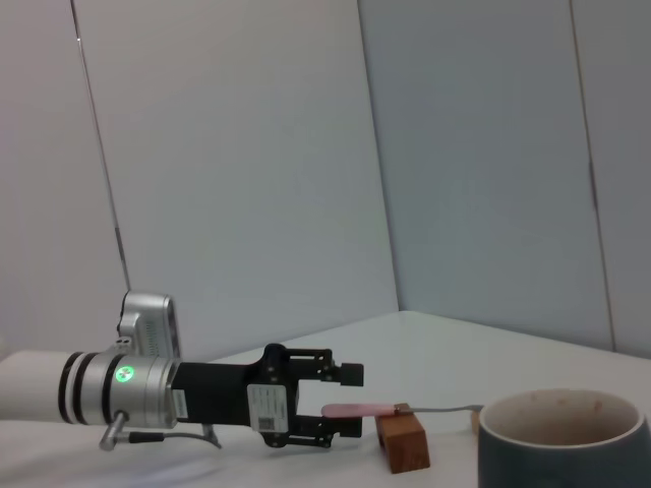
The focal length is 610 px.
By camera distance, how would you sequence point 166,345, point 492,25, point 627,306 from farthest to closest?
point 492,25, point 627,306, point 166,345

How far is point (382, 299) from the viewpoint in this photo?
0.982m

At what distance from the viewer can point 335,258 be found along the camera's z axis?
0.943 m

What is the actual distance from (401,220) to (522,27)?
348mm

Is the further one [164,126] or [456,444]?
[164,126]

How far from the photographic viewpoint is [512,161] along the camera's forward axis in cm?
74.3

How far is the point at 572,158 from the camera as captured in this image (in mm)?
670

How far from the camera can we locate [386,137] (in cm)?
94.7

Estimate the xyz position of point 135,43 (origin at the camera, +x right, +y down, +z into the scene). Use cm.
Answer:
(-25.6, -26.3, 80.9)

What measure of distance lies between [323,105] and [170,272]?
0.336 m

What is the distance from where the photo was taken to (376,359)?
29.63 inches

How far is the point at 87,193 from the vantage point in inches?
31.08

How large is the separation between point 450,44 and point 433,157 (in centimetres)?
15.1

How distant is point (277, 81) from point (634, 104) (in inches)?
19.11

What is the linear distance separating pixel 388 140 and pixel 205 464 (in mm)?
576

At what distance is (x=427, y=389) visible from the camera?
2.046 feet

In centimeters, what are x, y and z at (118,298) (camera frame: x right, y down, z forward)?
(-27.9, 6.9, 80.8)

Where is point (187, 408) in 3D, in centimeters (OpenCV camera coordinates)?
(-11.1, 12.5, 47.6)

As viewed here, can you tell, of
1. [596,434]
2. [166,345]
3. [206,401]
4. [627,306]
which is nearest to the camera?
[596,434]

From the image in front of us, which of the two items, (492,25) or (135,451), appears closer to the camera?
(135,451)

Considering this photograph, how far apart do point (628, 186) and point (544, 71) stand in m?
0.157

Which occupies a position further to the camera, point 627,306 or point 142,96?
point 142,96

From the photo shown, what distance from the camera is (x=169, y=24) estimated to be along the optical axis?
827 millimetres
